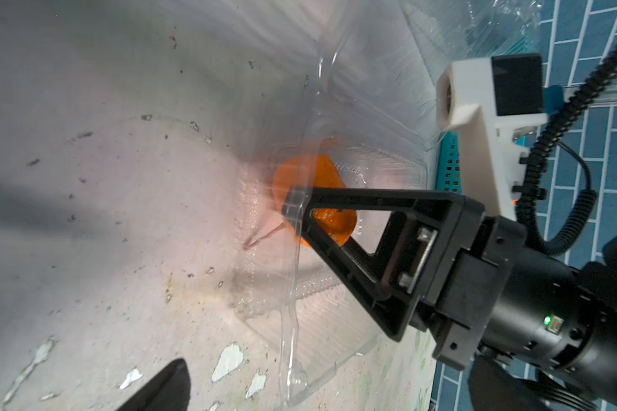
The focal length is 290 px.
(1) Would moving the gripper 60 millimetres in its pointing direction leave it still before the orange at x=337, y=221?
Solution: Yes.
